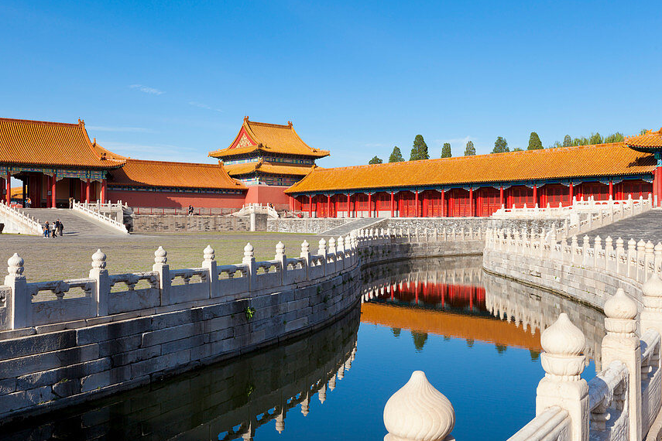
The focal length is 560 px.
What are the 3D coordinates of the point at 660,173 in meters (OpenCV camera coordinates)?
(18.49, -2.63, 31.53)

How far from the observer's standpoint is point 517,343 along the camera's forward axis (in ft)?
47.2

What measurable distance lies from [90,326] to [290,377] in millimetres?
4322

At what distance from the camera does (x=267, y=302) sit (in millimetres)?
12409

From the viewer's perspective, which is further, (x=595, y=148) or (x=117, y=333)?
(x=595, y=148)

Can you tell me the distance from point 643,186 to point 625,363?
33.2 metres

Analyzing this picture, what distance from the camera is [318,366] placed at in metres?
12.2

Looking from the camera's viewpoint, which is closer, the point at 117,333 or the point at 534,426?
the point at 534,426

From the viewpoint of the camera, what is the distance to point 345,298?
59.4 ft

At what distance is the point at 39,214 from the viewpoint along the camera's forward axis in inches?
1380

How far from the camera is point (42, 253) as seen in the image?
1817 cm

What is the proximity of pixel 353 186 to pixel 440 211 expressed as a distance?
773 cm

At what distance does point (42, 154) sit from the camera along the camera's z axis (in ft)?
134

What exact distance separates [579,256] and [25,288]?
1714cm

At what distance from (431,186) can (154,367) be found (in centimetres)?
3308

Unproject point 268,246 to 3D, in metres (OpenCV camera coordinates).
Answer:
(-2.73, 1.13, 24.37)

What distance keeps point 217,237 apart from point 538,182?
67.8 ft

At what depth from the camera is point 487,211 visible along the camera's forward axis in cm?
3931

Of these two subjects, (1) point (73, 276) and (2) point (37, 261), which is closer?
(1) point (73, 276)

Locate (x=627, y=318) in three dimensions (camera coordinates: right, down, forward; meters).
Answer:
(2.49, 0.82, 4.73)

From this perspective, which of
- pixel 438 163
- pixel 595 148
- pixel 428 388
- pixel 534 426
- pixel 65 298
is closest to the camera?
pixel 428 388

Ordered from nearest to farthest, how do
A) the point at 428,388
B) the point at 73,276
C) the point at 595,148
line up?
the point at 428,388
the point at 73,276
the point at 595,148

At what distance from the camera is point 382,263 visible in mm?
31104
